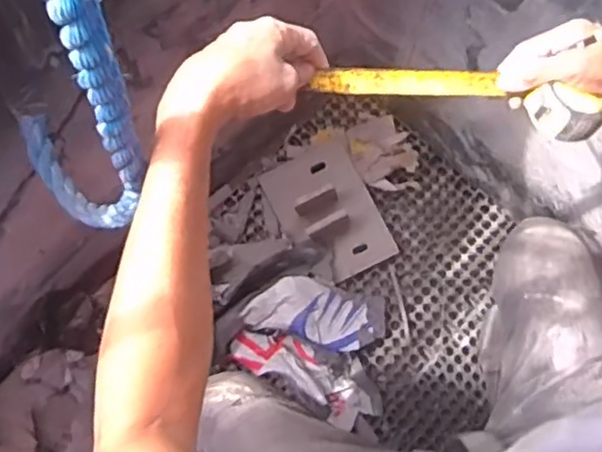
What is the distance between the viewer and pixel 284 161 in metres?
1.303

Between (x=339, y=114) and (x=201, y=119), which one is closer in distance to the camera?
(x=201, y=119)

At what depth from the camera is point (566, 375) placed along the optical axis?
2.238 feet

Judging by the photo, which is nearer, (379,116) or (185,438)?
(185,438)

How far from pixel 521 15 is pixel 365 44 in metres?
0.366

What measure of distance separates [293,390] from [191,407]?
0.766 m

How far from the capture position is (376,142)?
1265mm

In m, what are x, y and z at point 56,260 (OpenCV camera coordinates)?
(-0.385, 0.054, 1.008)

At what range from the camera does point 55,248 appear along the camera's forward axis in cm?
99.9

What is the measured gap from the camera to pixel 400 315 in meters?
1.233

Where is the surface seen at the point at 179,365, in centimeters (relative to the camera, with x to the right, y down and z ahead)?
(-8.2, 9.4, 43.0)

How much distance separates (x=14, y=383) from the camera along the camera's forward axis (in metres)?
1.146

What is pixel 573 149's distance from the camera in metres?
1.023

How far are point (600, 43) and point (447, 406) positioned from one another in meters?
0.816

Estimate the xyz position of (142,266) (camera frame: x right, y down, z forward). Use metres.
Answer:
(-0.110, 0.028, 0.441)

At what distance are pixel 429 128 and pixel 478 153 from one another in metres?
0.117

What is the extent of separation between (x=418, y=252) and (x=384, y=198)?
129mm

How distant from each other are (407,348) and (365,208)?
0.282m

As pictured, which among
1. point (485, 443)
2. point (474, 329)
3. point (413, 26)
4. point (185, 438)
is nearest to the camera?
point (185, 438)

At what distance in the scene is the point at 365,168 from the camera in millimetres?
1248

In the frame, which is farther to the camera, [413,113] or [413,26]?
[413,113]

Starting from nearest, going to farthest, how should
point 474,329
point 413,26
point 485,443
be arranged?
1. point 485,443
2. point 413,26
3. point 474,329

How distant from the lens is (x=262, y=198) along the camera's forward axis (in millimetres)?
1277
